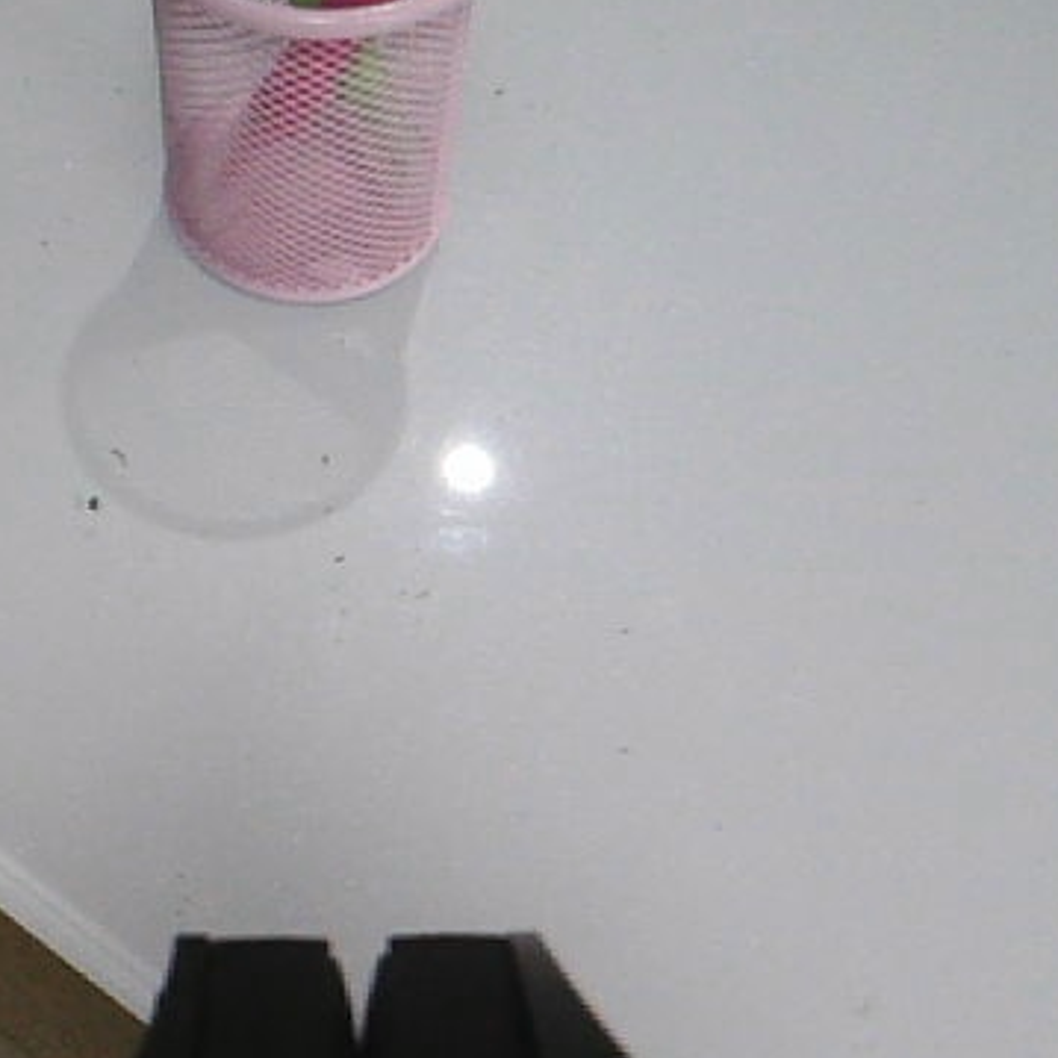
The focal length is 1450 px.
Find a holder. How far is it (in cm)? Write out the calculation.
Location: (307, 142)
Endpoints: (163, 142), (446, 142)
Span in pixels = 446 - 163 = 283 px
True span ≈ 7.3 cm
Depth = focal length × true span / span in pixels = 1450 × 7.3 / 283 = 37.4 cm
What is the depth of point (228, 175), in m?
0.37
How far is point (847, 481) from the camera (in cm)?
38.8
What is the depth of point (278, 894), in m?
0.33
